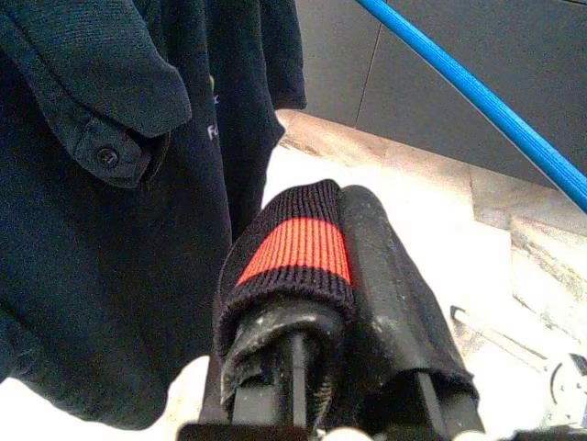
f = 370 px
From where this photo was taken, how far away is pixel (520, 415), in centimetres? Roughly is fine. Around 70 cm.
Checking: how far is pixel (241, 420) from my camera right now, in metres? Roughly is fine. Approximately 0.06 m.
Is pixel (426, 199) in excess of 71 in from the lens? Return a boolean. False
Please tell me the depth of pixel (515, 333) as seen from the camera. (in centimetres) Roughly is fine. Close to 80 cm.
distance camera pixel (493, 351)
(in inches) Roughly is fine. Roughly 31 in.
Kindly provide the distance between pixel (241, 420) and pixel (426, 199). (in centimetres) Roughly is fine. Roughly 100 cm.
